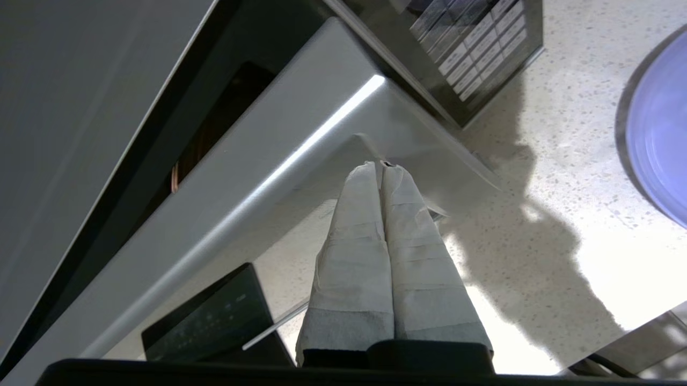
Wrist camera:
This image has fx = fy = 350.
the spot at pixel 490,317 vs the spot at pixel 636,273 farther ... The spot at pixel 490,317
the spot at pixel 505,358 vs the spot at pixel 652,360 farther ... The spot at pixel 652,360
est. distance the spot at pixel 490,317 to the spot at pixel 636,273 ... 0.127 m
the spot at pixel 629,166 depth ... 0.294 m
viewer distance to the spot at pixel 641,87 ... 0.281 m
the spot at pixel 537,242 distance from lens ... 0.325 m
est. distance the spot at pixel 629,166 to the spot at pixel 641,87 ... 0.065 m
